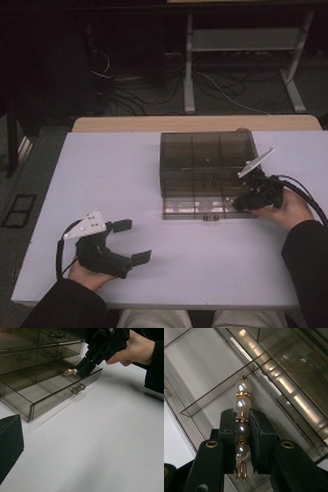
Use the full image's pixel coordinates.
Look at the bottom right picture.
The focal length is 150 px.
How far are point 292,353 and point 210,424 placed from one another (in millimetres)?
77

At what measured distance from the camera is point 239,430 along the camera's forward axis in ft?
0.29

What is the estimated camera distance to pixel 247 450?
0.09 m

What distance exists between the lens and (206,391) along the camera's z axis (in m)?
0.12

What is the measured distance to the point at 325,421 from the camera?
0.12 meters

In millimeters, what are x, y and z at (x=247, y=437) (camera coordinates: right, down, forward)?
(1, 16, 89)

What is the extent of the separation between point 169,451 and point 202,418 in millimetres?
37

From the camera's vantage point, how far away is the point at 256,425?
0.08m

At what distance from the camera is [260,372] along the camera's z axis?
12.4cm

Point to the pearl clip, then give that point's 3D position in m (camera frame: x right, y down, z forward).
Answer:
(242, 417), at (-0.002, 0.004, 0.088)

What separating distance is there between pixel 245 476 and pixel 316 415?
0.07m

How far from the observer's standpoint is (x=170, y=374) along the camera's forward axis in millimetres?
126

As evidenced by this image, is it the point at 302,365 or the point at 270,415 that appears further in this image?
the point at 270,415

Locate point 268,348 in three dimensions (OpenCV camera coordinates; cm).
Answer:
(1.2, -3.5, 8.5)

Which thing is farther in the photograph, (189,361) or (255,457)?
(189,361)

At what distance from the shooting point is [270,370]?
0.12 m
